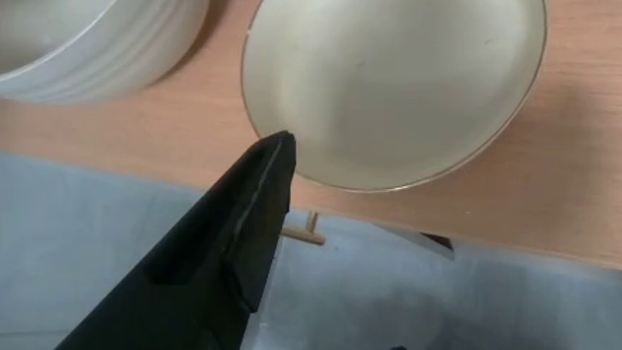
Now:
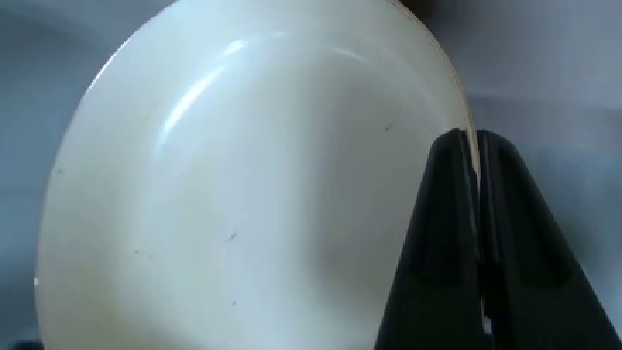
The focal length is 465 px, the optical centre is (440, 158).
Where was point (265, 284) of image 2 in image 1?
out of view
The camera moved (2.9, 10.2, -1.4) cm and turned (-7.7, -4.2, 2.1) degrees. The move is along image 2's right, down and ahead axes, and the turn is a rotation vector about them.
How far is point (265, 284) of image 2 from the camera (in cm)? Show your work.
In image 1: out of view, so can't triangulate
Estimated depth ≈ 17.1 cm
